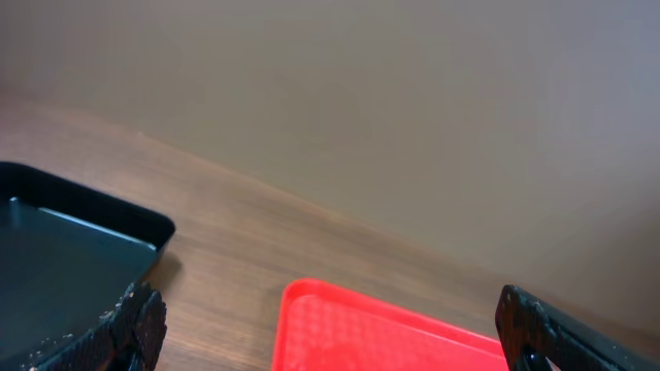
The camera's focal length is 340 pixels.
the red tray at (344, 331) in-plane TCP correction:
right by 1.6 centimetres; down by 24.1 centimetres
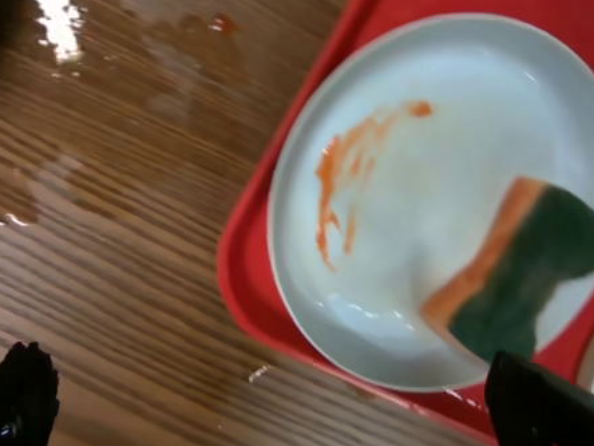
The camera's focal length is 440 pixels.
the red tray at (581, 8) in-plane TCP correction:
right by 15.8 centimetres; up by 7.2 centimetres
